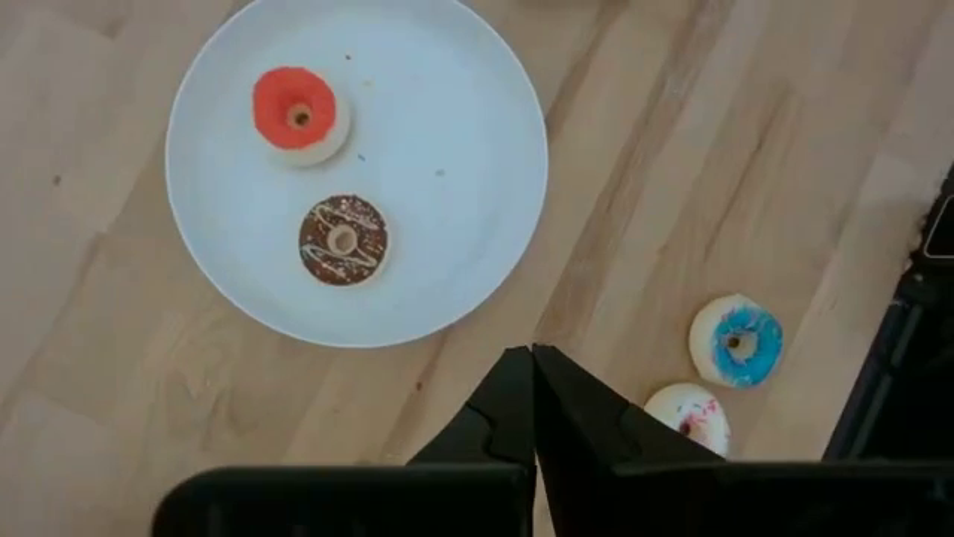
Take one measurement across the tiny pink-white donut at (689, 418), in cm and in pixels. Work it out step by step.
True size: about 4.8 cm
Opposite edges: (657, 392), (729, 431)
Size in pixels = sqrt((729 - 657)^2 + (431 - 392)^2) = 82 px
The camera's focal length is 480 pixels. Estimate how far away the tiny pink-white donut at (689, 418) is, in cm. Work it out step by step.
Depth = focal length * true size / size in pixels = 480 * 4.8 / 82 = 28.1 cm
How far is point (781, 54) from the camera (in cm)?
30.0
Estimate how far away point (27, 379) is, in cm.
25.9
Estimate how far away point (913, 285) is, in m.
0.29
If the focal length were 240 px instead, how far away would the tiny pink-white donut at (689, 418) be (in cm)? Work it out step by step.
Depth = focal length * true size / size in pixels = 240 * 4.8 / 82 = 14.0 cm
